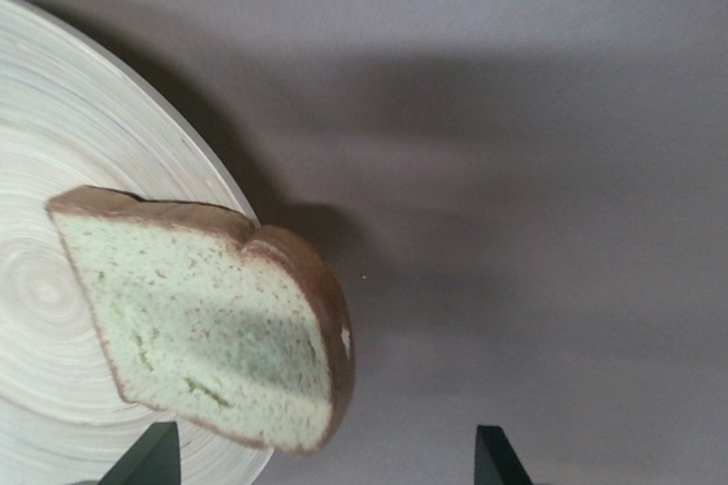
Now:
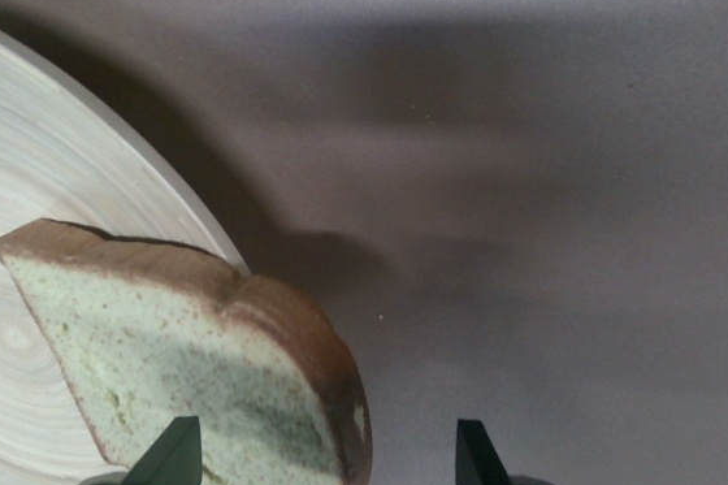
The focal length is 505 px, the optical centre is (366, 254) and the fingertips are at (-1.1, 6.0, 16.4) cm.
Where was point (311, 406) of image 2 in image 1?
[309, 324]
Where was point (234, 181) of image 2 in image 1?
[248, 158]
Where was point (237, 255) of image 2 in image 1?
[251, 212]
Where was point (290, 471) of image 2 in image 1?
[289, 385]
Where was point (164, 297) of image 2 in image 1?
[195, 239]
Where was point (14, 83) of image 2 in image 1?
[81, 71]
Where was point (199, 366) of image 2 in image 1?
[219, 297]
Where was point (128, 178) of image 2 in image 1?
[166, 149]
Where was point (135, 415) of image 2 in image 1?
[157, 351]
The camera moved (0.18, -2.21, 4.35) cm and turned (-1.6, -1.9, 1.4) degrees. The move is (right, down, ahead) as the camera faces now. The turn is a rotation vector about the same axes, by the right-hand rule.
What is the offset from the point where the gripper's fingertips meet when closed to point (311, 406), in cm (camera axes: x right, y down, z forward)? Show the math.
Match in image 1: (309, 324)
Lens distortion: small
With the camera's turn undone = (309, 324) rotated by (1.6, 1.9, -1.4) degrees = (328, 311)
Disparity in y = 311 - 406 = -95 px
Pixels from centre = 311 - 254 = 57 px
Depth = (focal length * move down - pixels from centre * move ahead) / disparity = (505 * (-2.21) - 57 * 4.35) / (-95) = (-1116.05 - 247.95) / (-95) = -1364 / (-95) = 14.4 cm
Right of the camera = (x - centre x) * depth / focal length = (311 - 366) * 14.4 / 505 = -1.6 cm
Down from the camera = (y - centre y) * depth / focal length = (406 - 254) * 14.4 / 505 = 4.3 cm
From the fingertips = (right, down, depth) - fingertips = (-1.6, 4.3, 14.4) - (-1.1, 6.0, 16.4) = (-0.5, -1.7, -2.0) cm
Between the fingers? no
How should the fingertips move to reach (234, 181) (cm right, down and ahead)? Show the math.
Match in image 1: (248, 158)
Lens distortion: small
With the camera's turn undone = (248, 158) rotated by (1.6, 1.9, -1.4) degrees = (262, 147)
Disparity in y = 147 - 181 = -34 px
Pixels from centre = 147 - 254 = -107 px
Depth = (focal length * move down - pixels from centre * move ahead) / disparity = (505 * (-2.21) - (-107) * 4.35) / (-34) = (-1116.05 - (-465.45)) / (-34) = -650.6 / (-34) = 19.1 cm
Right of the camera = (x - centre x) * depth / focal length = (234 - 366) * 19.1 / 505 = -5.0 cm
Down from the camera = (y - centre y) * depth / focal length = (181 - 254) * 19.1 / 505 = -2.8 cm
From the fingertips = (right, down, depth) - fingertips = (-5.0, -2.8, 19.1) - (-1.1, 6.0, 16.4) = (-3.9, -8.8, 2.7) cm
Between the fingers? no
